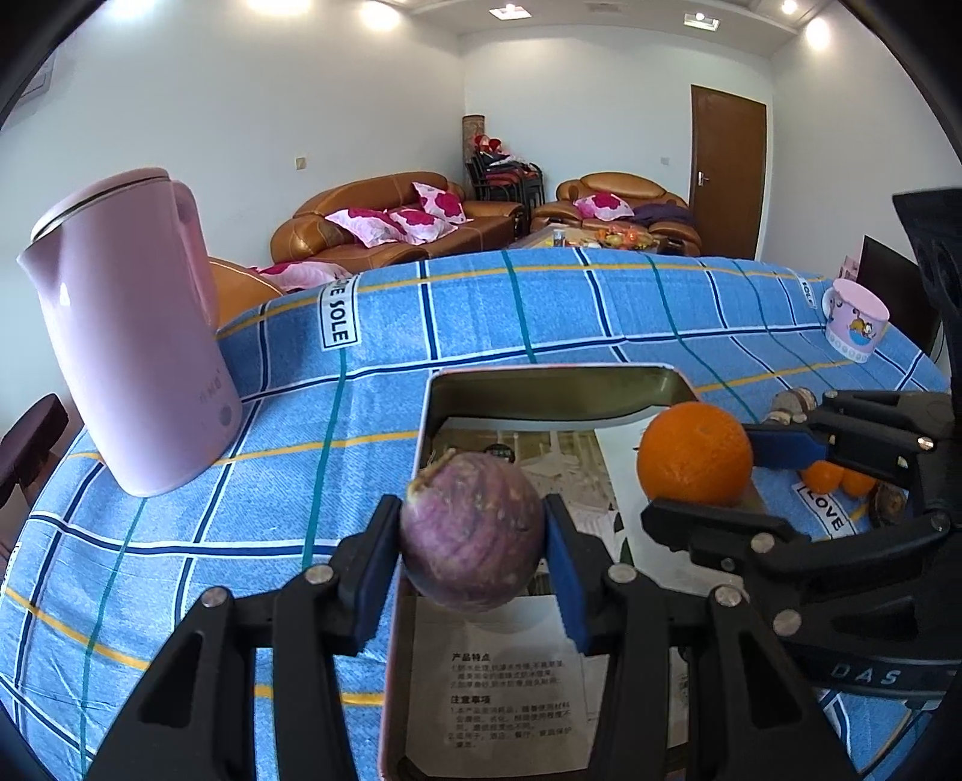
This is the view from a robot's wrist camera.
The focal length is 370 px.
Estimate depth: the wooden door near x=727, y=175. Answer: 259.4 centimeters
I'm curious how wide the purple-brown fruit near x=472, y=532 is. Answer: 4.0 centimeters
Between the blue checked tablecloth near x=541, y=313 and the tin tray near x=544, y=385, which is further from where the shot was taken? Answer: the blue checked tablecloth
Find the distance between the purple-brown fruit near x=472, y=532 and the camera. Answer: 8.9 centimeters
